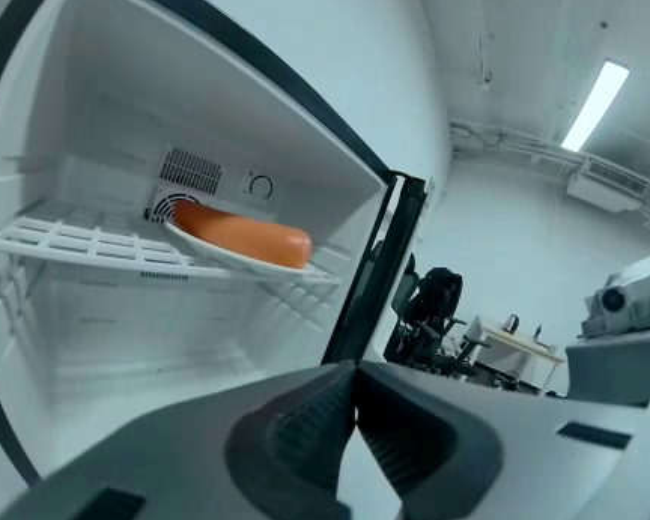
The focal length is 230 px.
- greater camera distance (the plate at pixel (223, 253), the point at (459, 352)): The point at (459, 352)
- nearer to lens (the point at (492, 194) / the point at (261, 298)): The point at (261, 298)
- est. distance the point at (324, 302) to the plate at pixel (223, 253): 187 mm
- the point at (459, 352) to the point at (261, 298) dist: 1892 mm
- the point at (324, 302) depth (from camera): 351 mm
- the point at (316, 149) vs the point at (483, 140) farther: The point at (483, 140)
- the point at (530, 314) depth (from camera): 2128 mm
